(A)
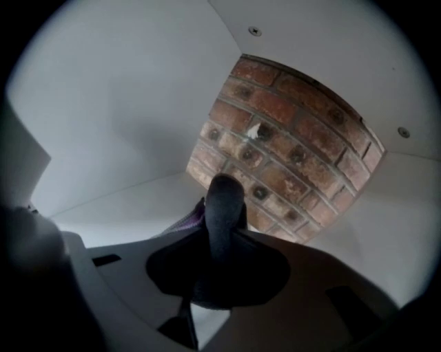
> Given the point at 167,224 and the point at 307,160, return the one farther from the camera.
The point at 307,160 is farther.
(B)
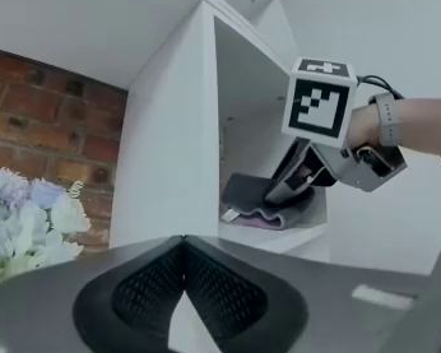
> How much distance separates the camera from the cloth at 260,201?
The cloth at 260,201 sits about 29.5 centimetres away.
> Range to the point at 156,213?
Close to 17.1 centimetres.
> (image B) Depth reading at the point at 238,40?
20.6 centimetres, roughly.
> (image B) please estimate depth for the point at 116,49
It's roughly 21.7 centimetres from the lens.
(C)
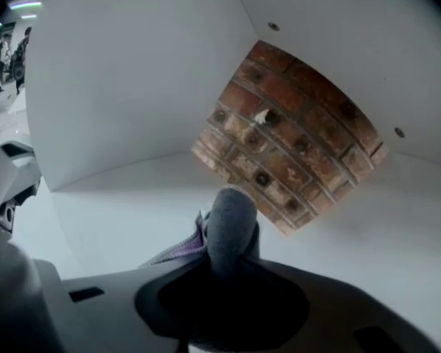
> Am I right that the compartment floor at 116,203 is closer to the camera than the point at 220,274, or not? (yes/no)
No.
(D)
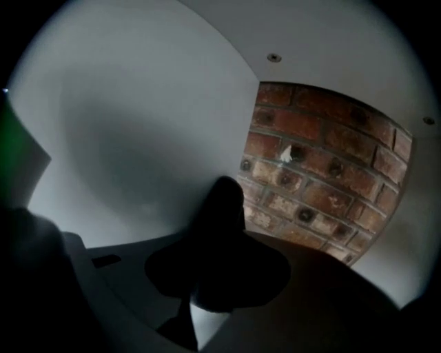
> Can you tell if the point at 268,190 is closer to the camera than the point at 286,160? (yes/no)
No.
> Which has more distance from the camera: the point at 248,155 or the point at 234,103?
the point at 248,155
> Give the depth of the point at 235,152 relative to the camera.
Approximately 13.9 centimetres.
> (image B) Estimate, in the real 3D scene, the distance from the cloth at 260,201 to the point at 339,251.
About 49.4 centimetres, straight-line.
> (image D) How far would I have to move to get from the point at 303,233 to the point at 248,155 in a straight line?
Approximately 23.1 centimetres.
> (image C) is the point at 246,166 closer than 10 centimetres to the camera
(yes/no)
No.
